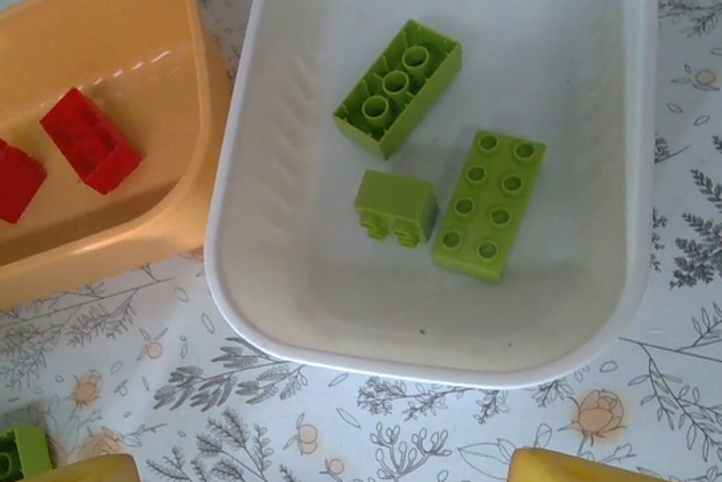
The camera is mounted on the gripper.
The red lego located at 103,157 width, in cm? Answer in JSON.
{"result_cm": 4}
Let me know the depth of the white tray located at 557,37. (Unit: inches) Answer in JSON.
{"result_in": 10}
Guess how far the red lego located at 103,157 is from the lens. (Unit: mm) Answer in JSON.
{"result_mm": 301}
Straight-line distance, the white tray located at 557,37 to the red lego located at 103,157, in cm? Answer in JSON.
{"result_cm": 25}
